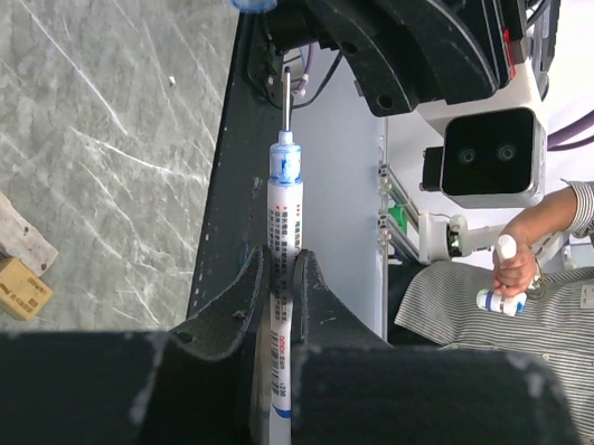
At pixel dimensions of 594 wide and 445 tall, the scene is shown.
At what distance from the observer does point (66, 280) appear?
0.296 metres

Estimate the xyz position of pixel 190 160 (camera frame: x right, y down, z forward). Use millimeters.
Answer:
(-101, -59, 416)

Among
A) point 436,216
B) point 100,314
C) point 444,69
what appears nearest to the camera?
point 444,69

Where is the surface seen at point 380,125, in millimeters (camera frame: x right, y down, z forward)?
(193, -223, 996)

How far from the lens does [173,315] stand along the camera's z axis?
381mm

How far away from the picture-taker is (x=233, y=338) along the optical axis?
0.077m

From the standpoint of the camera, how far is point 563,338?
2.733ft

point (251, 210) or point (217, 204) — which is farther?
point (251, 210)

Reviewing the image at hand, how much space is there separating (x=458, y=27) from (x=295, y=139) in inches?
18.32

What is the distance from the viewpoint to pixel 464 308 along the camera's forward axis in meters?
0.944

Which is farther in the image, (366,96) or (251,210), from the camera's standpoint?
(251,210)

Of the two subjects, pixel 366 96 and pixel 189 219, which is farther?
pixel 189 219

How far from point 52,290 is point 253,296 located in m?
0.224

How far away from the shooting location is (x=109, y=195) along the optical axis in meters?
0.331

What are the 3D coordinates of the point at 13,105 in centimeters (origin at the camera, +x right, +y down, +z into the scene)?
(-17.7, -7.3, 27.3)

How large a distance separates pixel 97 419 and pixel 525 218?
2.879 ft

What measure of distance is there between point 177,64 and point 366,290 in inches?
21.24

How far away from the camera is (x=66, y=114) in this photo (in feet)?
1.001

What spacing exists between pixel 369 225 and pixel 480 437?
84.4 centimetres

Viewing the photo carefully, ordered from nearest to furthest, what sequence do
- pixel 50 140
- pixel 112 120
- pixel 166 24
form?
1. pixel 50 140
2. pixel 112 120
3. pixel 166 24

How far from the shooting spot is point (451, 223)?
112.9cm

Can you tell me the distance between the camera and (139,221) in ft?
1.164

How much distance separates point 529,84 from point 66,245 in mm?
290
